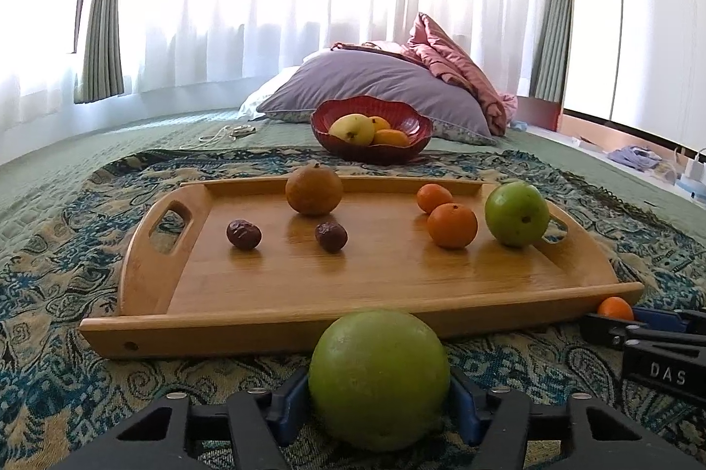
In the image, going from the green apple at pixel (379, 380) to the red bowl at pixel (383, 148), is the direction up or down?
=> Up
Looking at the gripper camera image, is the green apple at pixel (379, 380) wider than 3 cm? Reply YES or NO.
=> YES
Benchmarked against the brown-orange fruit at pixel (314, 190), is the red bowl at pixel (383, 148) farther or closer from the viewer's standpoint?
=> Farther
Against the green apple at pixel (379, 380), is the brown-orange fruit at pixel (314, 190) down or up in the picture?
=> Up
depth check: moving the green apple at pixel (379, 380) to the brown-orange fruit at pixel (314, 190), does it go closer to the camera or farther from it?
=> Farther
